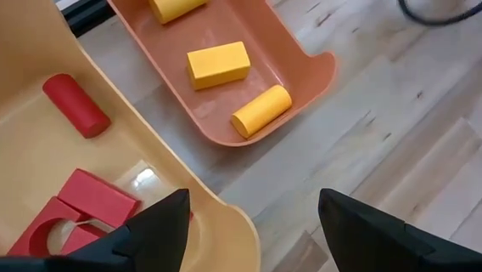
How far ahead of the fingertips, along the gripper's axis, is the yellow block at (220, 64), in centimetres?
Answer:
about 19.7 centimetres
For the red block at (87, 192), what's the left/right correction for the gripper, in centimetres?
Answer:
13.3 centimetres left
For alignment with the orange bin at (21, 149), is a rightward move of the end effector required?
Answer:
no
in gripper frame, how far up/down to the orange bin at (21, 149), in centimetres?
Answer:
2.8 centimetres down
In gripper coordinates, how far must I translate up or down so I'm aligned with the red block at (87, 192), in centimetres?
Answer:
5.5 centimetres down
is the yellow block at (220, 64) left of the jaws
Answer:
yes
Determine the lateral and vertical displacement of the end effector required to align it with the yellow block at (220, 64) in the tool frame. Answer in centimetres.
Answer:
2.0 centimetres left, then 4.8 centimetres up
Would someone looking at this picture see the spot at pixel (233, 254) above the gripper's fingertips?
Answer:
no
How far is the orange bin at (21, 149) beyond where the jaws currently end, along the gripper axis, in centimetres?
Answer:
about 15.1 centimetres
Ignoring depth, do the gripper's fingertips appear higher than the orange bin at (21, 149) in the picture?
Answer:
no
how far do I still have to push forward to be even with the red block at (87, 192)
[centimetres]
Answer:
about 11.5 centimetres
